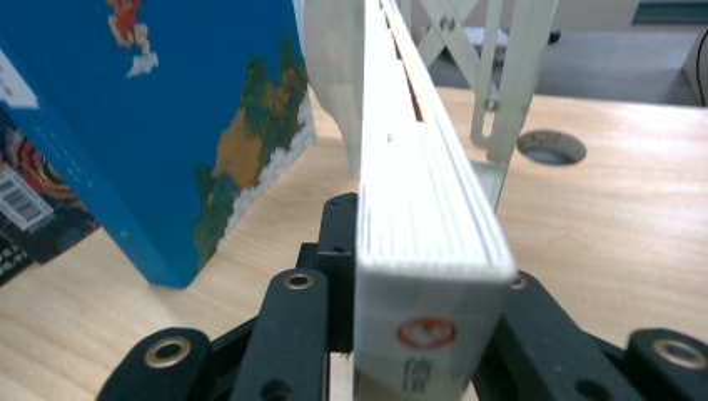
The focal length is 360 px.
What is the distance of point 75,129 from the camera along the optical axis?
0.14m

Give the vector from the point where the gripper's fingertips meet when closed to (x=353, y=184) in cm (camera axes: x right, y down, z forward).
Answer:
(-0.9, -1.8, 16.0)

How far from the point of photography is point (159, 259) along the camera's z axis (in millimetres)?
198

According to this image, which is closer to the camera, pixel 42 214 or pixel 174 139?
pixel 174 139

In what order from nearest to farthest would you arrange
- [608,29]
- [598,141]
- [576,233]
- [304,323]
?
[304,323], [576,233], [598,141], [608,29]

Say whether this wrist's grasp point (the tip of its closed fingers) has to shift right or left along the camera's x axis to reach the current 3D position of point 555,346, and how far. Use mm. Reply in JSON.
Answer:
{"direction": "right", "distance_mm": 22}

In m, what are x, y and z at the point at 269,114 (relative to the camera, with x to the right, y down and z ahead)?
(-0.061, -0.063, 0.265)

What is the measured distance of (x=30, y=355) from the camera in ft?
0.64

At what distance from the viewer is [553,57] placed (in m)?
1.77

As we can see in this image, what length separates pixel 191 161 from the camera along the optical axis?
0.20 m

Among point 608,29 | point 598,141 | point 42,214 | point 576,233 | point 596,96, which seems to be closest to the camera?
point 576,233

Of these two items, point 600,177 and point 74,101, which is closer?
point 74,101

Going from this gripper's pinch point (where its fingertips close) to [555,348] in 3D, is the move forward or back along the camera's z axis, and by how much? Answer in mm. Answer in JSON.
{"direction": "back", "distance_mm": 58}

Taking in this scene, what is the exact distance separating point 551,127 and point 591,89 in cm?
151.4

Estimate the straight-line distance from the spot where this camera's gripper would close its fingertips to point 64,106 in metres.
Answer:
0.13

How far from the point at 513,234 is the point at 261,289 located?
154 mm

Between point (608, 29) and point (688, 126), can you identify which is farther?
point (608, 29)

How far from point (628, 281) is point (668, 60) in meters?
1.98

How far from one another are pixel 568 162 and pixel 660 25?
1.18 m

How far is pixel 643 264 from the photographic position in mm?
195

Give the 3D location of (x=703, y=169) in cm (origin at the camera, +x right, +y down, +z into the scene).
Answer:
(23.9, -2.1, 24.6)

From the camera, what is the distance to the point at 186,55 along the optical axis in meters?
0.19

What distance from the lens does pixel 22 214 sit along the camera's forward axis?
0.759 ft

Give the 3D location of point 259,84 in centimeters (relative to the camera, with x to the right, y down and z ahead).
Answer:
(-6.4, -7.9, 24.8)

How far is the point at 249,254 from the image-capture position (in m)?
0.23

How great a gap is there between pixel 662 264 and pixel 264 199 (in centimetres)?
24.7

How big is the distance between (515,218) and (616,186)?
79mm
